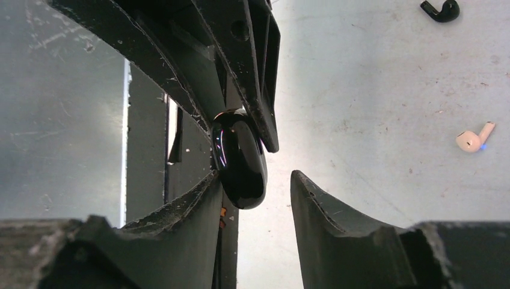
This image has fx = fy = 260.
The beige earbud at (470, 141) is on the left or the right of the end effector?

Right

How far apart are the fingertips and the black earbud at (238, 150)?

1.1 inches

Is the gripper going to be short of the beige earbud at (470, 141) even after moving 1.2 inches in the direction it points?

Yes

